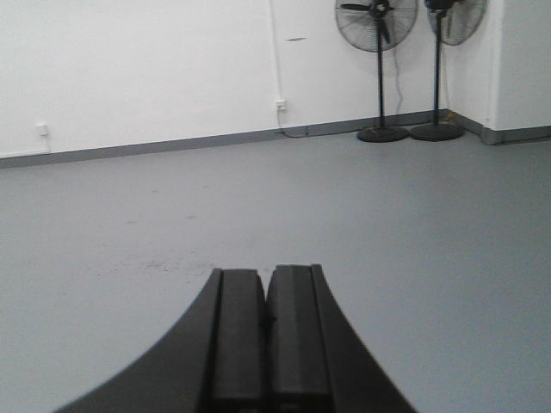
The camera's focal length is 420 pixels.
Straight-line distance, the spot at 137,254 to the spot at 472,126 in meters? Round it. 2.4
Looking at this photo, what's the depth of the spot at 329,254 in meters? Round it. 1.8
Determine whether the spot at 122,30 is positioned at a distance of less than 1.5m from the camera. No.
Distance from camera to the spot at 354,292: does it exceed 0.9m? Yes.
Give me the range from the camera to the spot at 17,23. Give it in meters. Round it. 3.2
